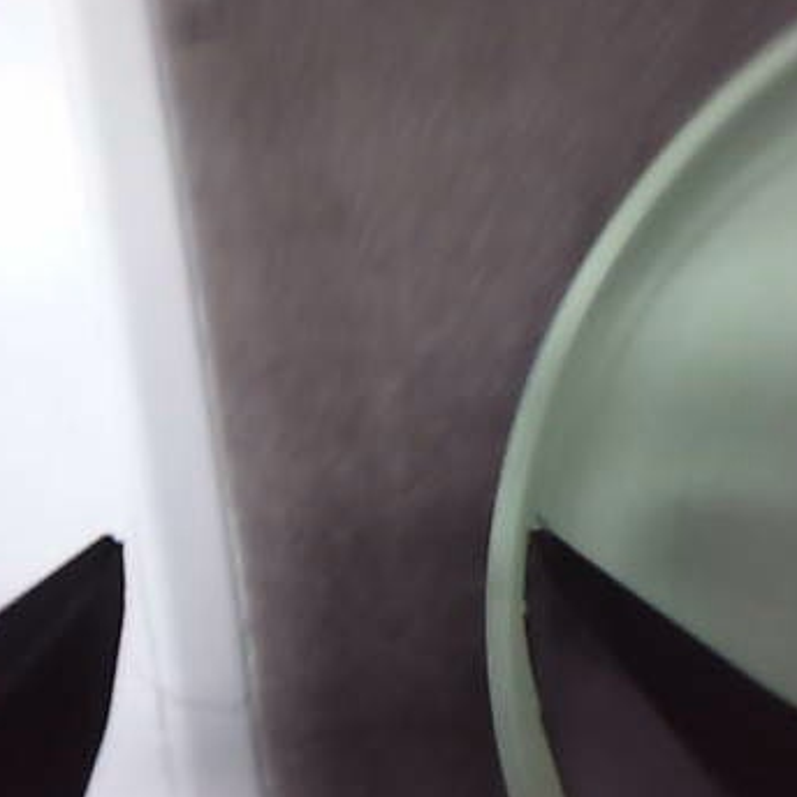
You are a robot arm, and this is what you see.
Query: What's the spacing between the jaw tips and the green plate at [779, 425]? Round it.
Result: 11 centimeters.
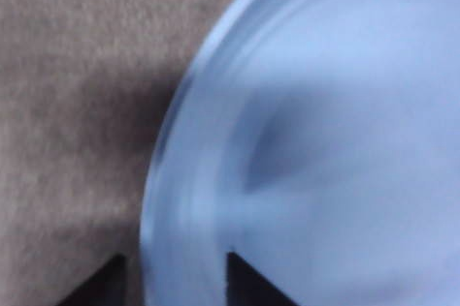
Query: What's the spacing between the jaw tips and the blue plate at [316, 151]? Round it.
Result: 6 centimeters.
